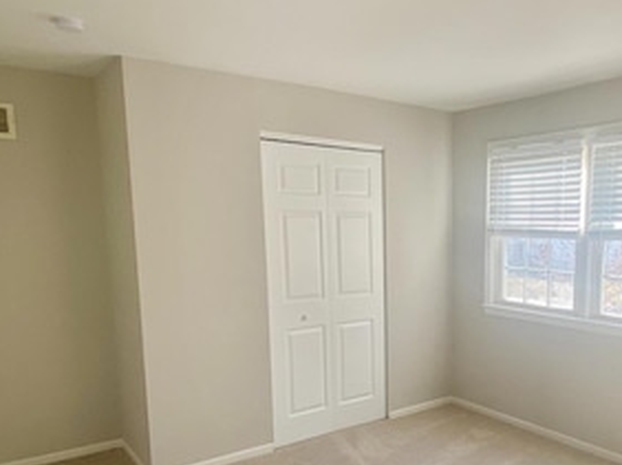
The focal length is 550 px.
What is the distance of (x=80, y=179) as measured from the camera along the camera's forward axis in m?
4.09

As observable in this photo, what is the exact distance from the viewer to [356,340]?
4145 millimetres

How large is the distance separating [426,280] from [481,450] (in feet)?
4.85

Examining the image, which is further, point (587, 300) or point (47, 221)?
point (47, 221)

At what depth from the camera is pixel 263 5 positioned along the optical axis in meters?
2.55

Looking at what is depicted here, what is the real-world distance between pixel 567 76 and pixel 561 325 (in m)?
1.62

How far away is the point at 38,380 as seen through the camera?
157 inches

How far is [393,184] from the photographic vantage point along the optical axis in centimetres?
424

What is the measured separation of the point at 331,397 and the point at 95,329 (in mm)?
1637

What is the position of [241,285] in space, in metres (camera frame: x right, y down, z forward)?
(-0.39, 0.37, 3.74)

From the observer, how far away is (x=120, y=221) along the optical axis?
3.76m

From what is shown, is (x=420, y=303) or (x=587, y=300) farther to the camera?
(x=420, y=303)

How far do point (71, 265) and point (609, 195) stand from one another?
349 centimetres

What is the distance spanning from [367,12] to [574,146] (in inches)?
69.5

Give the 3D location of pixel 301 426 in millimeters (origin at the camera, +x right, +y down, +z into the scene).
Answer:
(-38, 1405, 3918)

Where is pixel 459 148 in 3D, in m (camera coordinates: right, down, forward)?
(1.24, -0.66, 4.42)

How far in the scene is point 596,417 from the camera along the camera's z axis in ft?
10.4

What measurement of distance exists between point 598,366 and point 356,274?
6.12ft

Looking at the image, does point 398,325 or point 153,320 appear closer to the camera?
point 153,320

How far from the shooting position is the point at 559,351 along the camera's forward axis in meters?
3.47

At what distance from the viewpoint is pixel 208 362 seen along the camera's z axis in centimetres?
363
